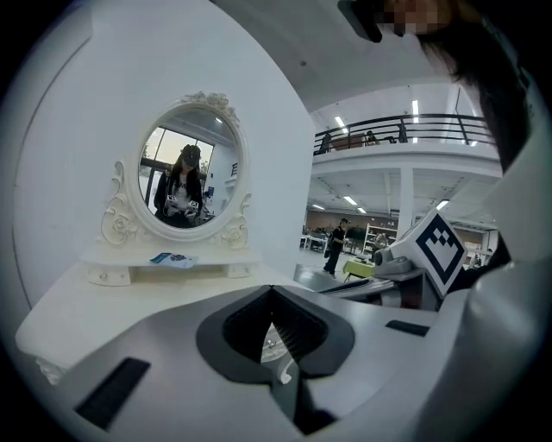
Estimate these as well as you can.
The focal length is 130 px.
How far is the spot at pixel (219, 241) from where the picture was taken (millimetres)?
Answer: 595
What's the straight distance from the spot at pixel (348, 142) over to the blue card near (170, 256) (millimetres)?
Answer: 3827
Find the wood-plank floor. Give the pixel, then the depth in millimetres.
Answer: No wood-plank floor in view
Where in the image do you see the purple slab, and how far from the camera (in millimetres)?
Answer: Not visible
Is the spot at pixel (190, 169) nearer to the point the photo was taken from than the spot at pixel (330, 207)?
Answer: Yes
